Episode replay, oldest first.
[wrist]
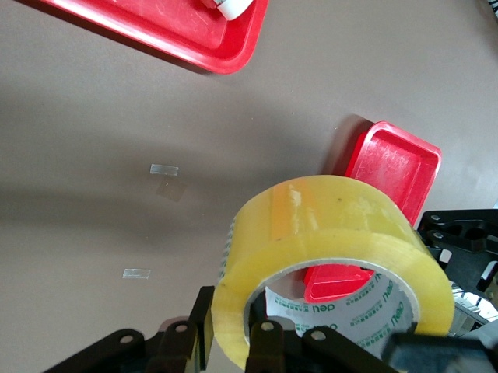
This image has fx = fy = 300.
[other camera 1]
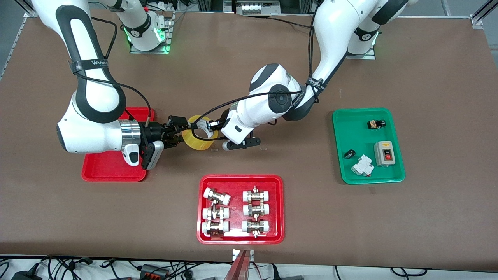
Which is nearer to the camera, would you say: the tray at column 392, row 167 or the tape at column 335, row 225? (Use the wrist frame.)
the tape

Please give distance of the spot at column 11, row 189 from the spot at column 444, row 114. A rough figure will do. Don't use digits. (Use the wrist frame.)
twenty-nine inches

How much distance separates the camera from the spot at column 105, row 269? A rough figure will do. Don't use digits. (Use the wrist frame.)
fourteen inches

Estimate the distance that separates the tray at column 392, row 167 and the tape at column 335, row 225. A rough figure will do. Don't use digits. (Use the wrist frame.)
twenty-one inches

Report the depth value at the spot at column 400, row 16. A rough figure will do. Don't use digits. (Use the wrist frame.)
eighteen inches

